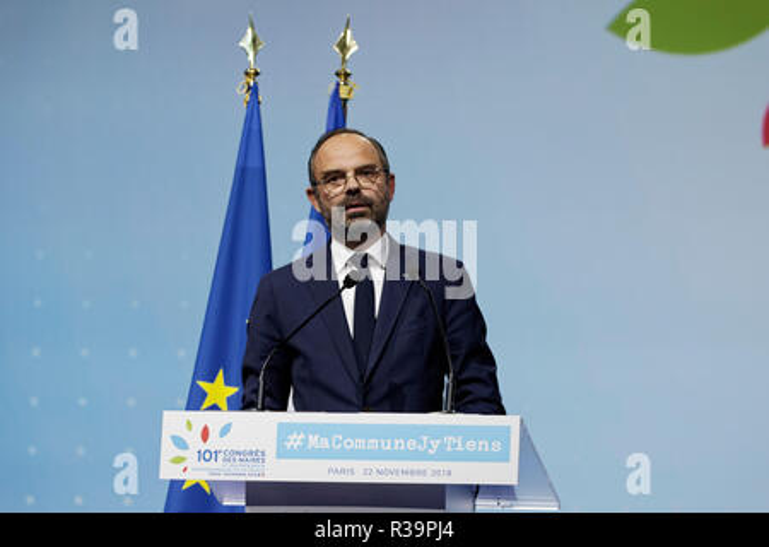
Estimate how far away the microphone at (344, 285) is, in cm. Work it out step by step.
Edge pixels: (352, 277), (255, 407)
Real size across the view ≈ 30.3 cm
Size in the image = √((352 − 255)² + (407 − 277)²) = 162 px
Focal length ≈ 4630 px
Distance = focal length × real size / size in the image = 4630 × 30.3 / 162 = 866.0 cm
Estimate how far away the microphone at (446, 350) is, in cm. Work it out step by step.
Edge pixels: (423, 277), (452, 413)
Real size across the view ≈ 25.8 cm
Size in the image = √((452 − 423)² + (413 − 277)²) = 139 px
Distance = focal length × real size / size in the image = 4630 × 25.8 / 139 = 859.4 cm
